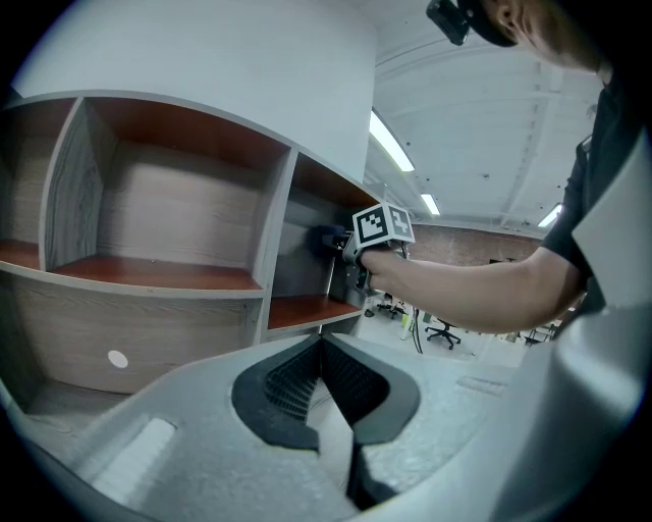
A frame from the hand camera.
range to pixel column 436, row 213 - 335.0 centimeters
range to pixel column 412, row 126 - 148.5 centimeters
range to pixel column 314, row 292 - 43.8 centimeters
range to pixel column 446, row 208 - 354.2 centimeters
